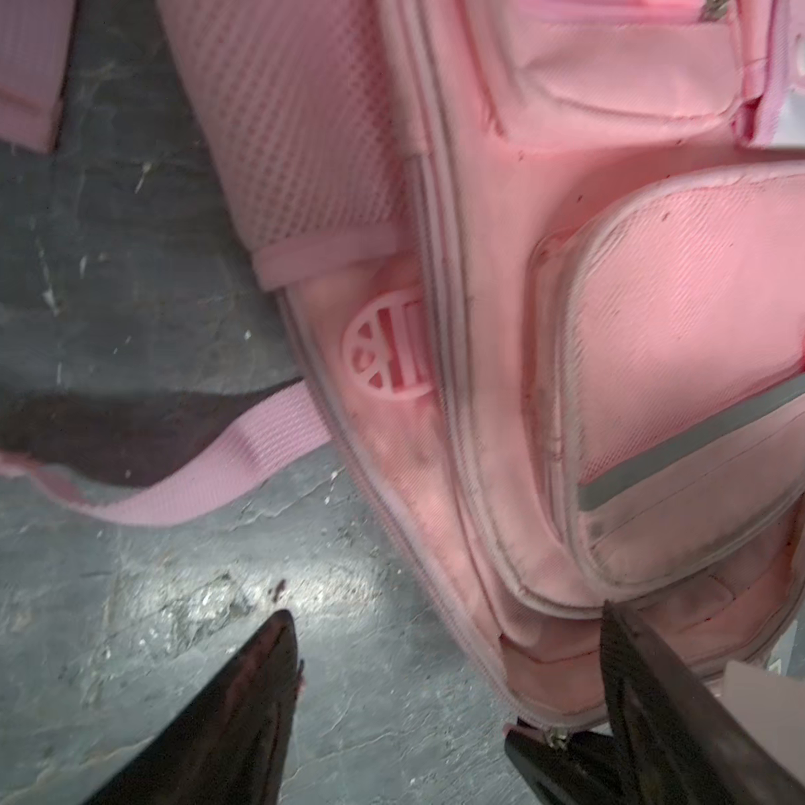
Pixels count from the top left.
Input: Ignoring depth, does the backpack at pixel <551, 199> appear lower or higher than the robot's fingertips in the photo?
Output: higher
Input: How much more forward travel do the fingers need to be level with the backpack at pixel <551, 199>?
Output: 8.9 cm
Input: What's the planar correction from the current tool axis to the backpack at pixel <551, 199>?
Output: 3.1 cm right and 7.4 cm up
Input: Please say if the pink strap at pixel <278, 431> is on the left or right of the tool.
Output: left
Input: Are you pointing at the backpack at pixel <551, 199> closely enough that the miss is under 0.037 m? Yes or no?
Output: no
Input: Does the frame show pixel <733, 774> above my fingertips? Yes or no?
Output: no
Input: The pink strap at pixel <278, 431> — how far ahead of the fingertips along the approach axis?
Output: 7.9 cm
